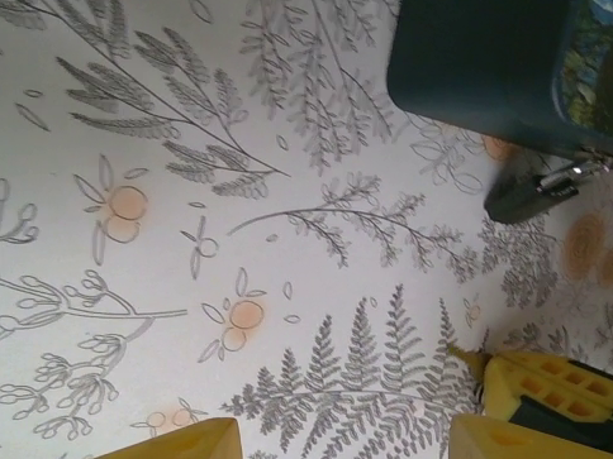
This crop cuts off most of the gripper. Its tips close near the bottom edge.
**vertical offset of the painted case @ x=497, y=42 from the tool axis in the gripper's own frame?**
6.6 cm up

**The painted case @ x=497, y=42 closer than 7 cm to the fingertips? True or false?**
false

